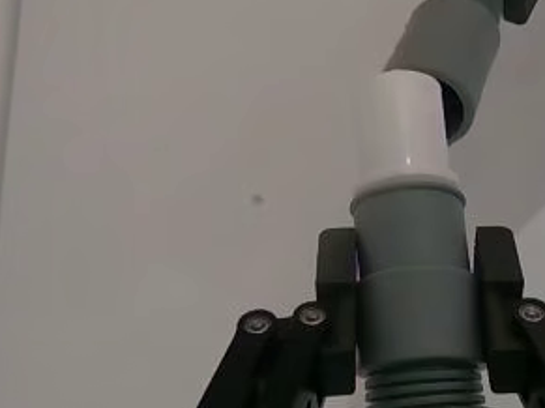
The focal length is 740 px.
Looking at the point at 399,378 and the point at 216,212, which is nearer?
the point at 399,378

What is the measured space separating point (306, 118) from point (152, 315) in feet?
0.350

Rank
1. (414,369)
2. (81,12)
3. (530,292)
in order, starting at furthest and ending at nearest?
(81,12)
(530,292)
(414,369)

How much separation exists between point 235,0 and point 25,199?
0.138m

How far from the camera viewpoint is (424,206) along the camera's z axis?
15.1 centimetres

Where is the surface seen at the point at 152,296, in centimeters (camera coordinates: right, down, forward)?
(-4.9, 3.9, 32.5)

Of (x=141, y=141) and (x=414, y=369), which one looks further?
(x=141, y=141)

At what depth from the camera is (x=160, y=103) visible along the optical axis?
0.363 m

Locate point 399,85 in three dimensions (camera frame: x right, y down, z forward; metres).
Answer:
(0.029, -0.027, 0.163)

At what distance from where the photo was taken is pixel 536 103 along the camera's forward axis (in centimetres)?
29.5

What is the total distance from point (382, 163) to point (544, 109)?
0.167 meters

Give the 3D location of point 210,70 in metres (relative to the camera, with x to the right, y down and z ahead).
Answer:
(-0.029, -0.064, 0.360)

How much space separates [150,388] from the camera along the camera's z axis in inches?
12.18

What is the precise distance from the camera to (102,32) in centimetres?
39.3

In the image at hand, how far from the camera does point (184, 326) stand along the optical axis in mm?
315

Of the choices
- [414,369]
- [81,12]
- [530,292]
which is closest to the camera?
[414,369]

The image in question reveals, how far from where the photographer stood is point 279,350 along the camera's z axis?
14.1 centimetres

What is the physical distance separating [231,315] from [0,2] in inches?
9.05

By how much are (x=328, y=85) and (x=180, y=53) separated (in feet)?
0.267

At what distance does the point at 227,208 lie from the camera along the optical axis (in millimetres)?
328

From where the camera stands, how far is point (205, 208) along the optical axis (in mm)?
333

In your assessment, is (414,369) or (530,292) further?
(530,292)
